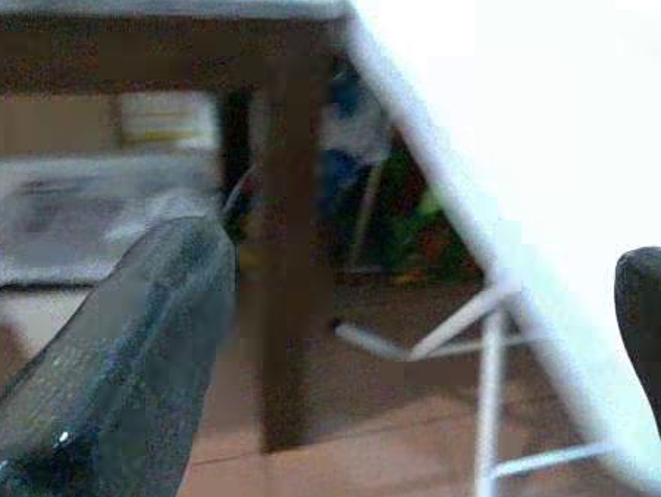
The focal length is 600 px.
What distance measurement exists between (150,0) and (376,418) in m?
0.729

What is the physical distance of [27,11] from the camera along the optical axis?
41.6cm

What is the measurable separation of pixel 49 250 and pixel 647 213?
810mm

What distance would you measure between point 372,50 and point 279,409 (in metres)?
0.550

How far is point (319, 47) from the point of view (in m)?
0.483

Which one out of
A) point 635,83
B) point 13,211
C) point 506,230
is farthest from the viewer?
point 13,211

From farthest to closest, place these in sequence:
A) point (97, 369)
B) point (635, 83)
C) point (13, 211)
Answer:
point (13, 211)
point (635, 83)
point (97, 369)

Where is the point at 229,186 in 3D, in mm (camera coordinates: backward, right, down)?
(-1056, -174, -109)

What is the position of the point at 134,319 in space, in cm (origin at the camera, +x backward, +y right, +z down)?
(-7.0, -2.2, 0.8)

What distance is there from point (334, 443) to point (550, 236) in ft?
2.490

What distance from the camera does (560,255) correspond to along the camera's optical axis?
234 millimetres

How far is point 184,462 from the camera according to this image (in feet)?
0.281

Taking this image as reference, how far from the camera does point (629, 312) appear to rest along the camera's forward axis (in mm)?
94

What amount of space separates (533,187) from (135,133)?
873 mm

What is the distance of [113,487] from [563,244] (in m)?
0.210

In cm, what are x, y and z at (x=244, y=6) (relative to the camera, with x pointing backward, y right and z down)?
(-44.2, -6.4, -18.0)

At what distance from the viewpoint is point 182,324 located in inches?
3.11

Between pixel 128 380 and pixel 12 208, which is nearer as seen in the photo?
pixel 128 380

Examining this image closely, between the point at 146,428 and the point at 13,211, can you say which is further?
the point at 13,211

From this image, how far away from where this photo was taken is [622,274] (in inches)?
3.80

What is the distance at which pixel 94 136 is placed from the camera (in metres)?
0.976

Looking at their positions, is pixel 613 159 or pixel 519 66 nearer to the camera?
pixel 613 159

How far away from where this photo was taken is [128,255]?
87 mm
